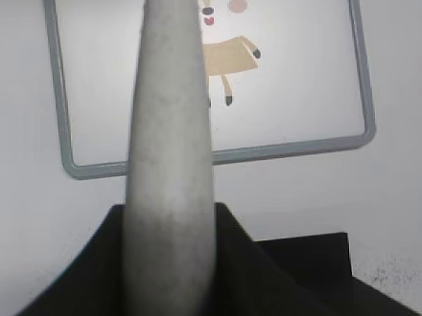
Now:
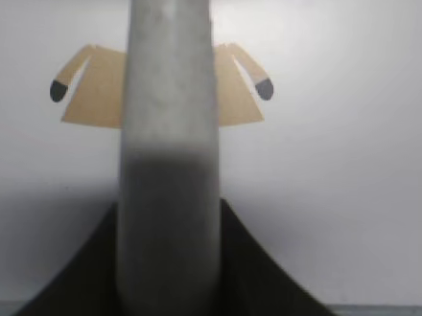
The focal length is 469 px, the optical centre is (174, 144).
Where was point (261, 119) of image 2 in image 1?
[256, 66]
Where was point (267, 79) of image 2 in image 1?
[257, 50]
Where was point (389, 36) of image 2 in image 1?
[303, 29]
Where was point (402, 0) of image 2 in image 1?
[306, 14]
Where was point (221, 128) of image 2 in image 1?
[240, 71]
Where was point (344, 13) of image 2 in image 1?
[285, 21]
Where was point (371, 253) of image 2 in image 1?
[306, 117]
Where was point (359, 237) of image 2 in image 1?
[301, 111]
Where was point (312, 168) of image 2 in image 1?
[279, 84]
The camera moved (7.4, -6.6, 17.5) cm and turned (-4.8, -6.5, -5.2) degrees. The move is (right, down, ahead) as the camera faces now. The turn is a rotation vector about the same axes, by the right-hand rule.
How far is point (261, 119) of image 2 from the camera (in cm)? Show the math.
Same point in image 1: (256, 66)
Lens distortion: small
Corrected for the turn = (256, 66) rotated by (4.8, 6.5, 5.2) degrees = (323, 33)
Parallax in y = 33 - 119 = -86 px
Pixels from centre = 33 - 144 = -111 px
Depth = (focal length * move down - pixels from centre * move ahead) / parallax = (469 * (-6.6) - (-111) * 17.5) / (-86) = (-3095.4 - (-1942.5)) / (-86) = -1152.9 / (-86) = 13.4 cm
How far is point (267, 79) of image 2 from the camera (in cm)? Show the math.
Same point in image 1: (257, 50)
Lens distortion: small
Corrected for the turn = (257, 50) rotated by (4.8, 6.5, 5.2) degrees = (326, 16)
Parallax in y = 16 - 79 = -63 px
Pixels from centre = 16 - 144 = -128 px
Depth = (focal length * move down - pixels from centre * move ahead) / parallax = (469 * (-6.6) - (-128) * 17.5) / (-63) = (-3095.4 - (-2240)) / (-63) = -855.4 / (-63) = 13.6 cm
